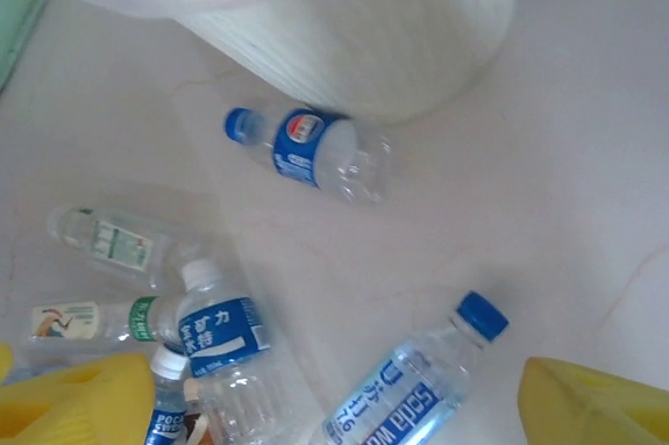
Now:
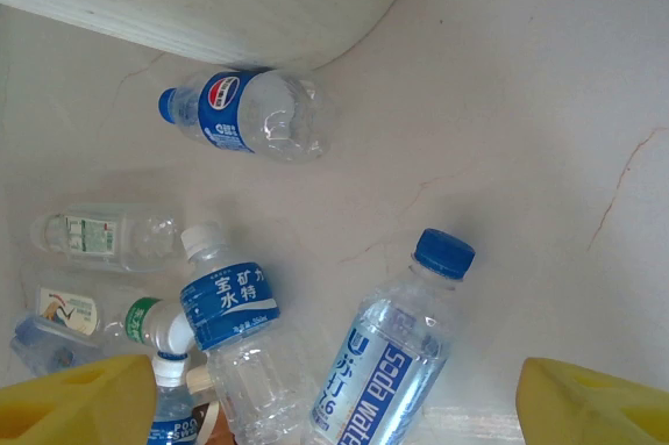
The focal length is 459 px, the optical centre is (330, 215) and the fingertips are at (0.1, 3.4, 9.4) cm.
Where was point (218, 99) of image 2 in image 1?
[297, 132]
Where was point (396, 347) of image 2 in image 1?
[427, 386]
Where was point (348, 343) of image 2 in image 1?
[381, 372]
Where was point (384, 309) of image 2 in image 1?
[423, 351]
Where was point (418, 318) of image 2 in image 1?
[450, 366]
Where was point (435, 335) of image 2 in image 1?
[462, 384]
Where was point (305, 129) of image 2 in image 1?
[373, 178]
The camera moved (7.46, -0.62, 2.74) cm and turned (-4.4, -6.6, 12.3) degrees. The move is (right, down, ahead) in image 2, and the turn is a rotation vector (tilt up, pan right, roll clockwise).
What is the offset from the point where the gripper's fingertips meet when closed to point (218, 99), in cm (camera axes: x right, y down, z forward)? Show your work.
Match in image 1: (297, 132)
Lens distortion: small
With the camera's turn undone = (297, 132) rotated by (4.4, 6.6, -12.3) degrees = (329, 99)
Shift in x = 329 - 218 = 111 px
Pixels from centre = 329 - 330 = -1 px
Depth = (focal length * move right - pixels from centre * move ahead) / shift = (459 * 7.46 - (-1) * 2.74) / 111 = (3424.14 - (-2.74)) / 111 = 3426.88 / 111 = 30.9 cm
Right of the camera = (x - centre x) * depth / focal length = (218 - 330) * 30.9 / 459 = -7.5 cm
Down from the camera = (y - centre y) * depth / focal length = (99 - 215) * 30.9 / 459 = -7.8 cm
Offset = (right, down, depth) - fingertips = (-7.5, -7.8, 30.9) - (0.1, 3.4, 9.4) = (-7.6, -11.2, 21.5) cm
Would the fingertips close on that exact spot? no
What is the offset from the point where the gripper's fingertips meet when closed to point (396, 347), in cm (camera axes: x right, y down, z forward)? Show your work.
Match in image 1: (427, 386)
Lens distortion: small
With the camera's turn undone = (427, 386) rotated by (4.4, 6.6, -12.3) degrees = (512, 322)
Shift in x = 512 - 396 = 116 px
Pixels from centre = 512 - 330 = 182 px
Depth = (focal length * move right - pixels from centre * move ahead) / shift = (459 * 7.46 - 182 * 2.74) / 116 = (3424.14 - 498.68) / 116 = 2925.46 / 116 = 25.2 cm
Right of the camera = (x - centre x) * depth / focal length = (396 - 330) * 25.2 / 459 = 3.6 cm
Down from the camera = (y - centre y) * depth / focal length = (347 - 215) * 25.2 / 459 = 7.2 cm
Offset = (right, down, depth) - fingertips = (3.6, 7.2, 25.2) - (0.1, 3.4, 9.4) = (3.5, 3.8, 15.8) cm
Would the fingertips close on that exact spot? no
